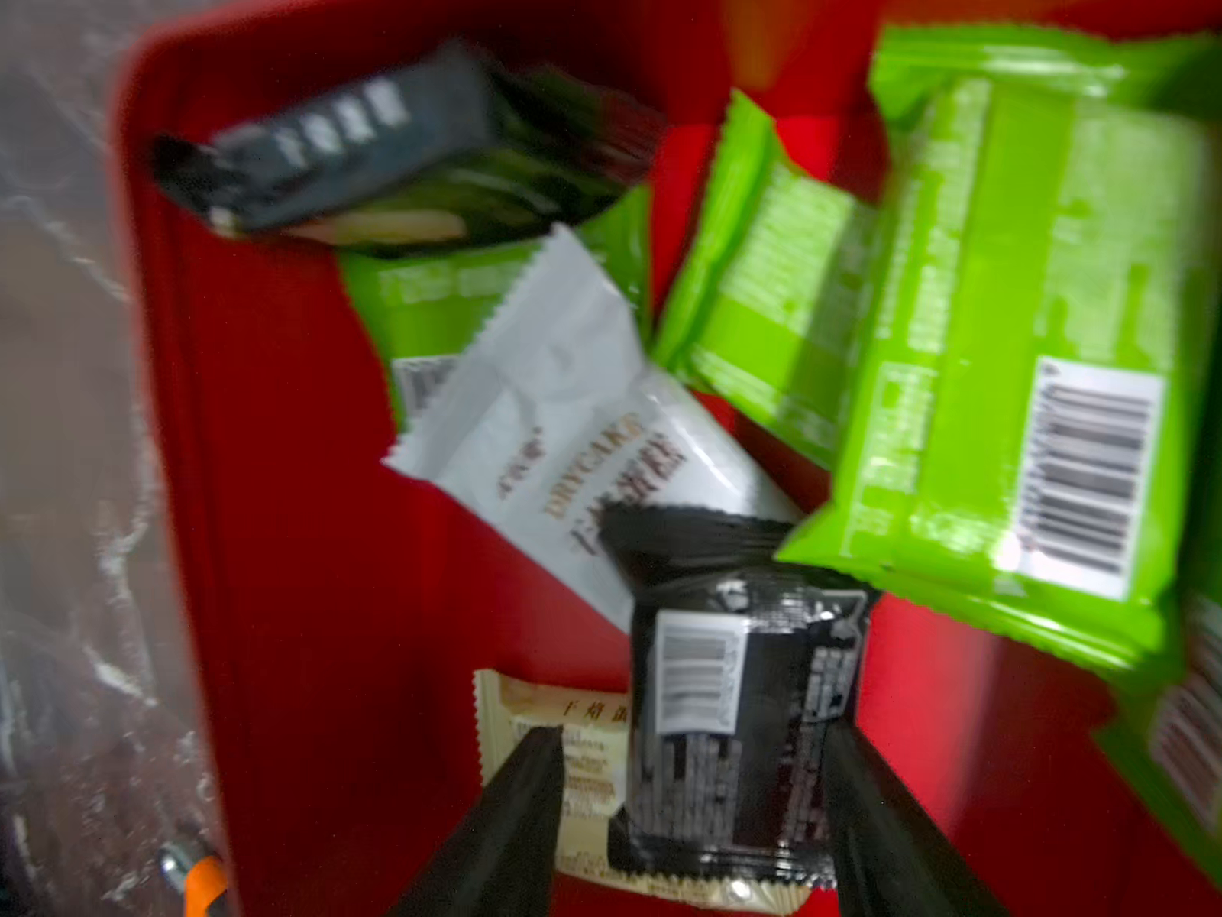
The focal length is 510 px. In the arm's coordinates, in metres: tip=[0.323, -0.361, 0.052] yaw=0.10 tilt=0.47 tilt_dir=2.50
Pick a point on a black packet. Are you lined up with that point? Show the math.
Black packet: at (749, 632)
Going straight down, the gripper lands at: (689, 747)
Gap right in the image ~ 0.011 m
Gap up in the image ~ 0.024 m
Image right, in the arm's axes = (cos(yaw), sin(yaw)) = (cos(0.10), sin(0.10)) = (0.995, 0.100)
Image up, in the arm's axes = (-sin(yaw), cos(yaw)) = (-0.100, 0.995)
Move = gap right * image right + gap up * image up = 0.011 * (0.995, 0.100) + 0.024 * (-0.100, 0.995) = (0.009, 0.025) m
Target = tip + move = (0.323, -0.361) + (0.009, 0.025) = (0.332, -0.336) m
Length of the move = sqrt(0.009**2 + 0.025**2) = 0.027 m
Lined up (within 0.02 m)? 0.027 >= 0.02, so no
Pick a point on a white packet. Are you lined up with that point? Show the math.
White packet: at (556, 425)
Going straight down, the gripper lands at: (689, 747)
Gap right in the image ~ -0.026 m
Gap up in the image ~ 0.056 m
Image right, in the arm's axes = (cos(yaw), sin(yaw)) = (cos(0.10), sin(0.10)) = (0.995, 0.100)
Image up, in the arm's axes = (-sin(yaw), cos(yaw)) = (-0.100, 0.995)
Move = gap right * image right + gap up * image up = -0.026 * (0.995, 0.100) + 0.056 * (-0.100, 0.995) = (-0.031, 0.053) m
Target = tip + move = (0.323, -0.361) + (-0.031, 0.053) = (0.292, -0.308) m
Length of the move = sqrt((-0.031)**2 + 0.053**2) = 0.061 m
Lined up (within 0.02 m)? 0.061 >= 0.02, so no
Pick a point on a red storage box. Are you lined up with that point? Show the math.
Red storage box: at (357, 594)
Going straight down, the gripper lands at: (689, 747)
Gap right in the image ~ -0.098 m
Gap up in the image ~ 0.010 m
Image right, in the arm's axes = (cos(yaw), sin(yaw)) = (cos(0.10), sin(0.10)) = (0.995, 0.100)
Image up, in the arm's axes = (-sin(yaw), cos(yaw)) = (-0.100, 0.995)
Move = gap right * image right + gap up * image up = -0.098 * (0.995, 0.100) + 0.010 * (-0.100, 0.995) = (-0.099, 0.000) m
Target = tip + move = (0.323, -0.361) + (-0.099, 0.000) = (0.224, -0.361) m
Length of the move = sqrt((-0.099)**2 + 0.000**2) = 0.099 m
Lined up (within 0.02 m)? 0.099 >= 0.02, so no
